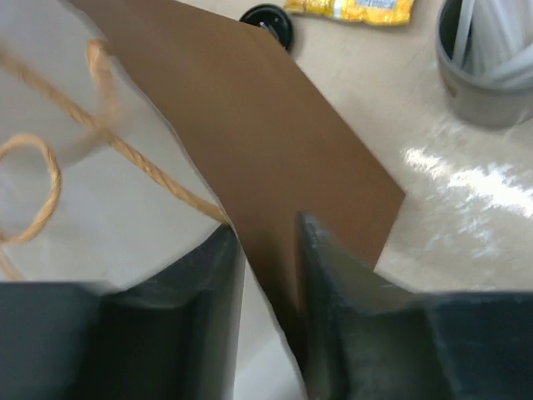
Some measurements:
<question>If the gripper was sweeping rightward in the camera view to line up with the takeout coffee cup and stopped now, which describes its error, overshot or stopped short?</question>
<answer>stopped short</answer>
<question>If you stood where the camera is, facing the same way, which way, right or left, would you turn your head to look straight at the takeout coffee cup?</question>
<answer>right</answer>
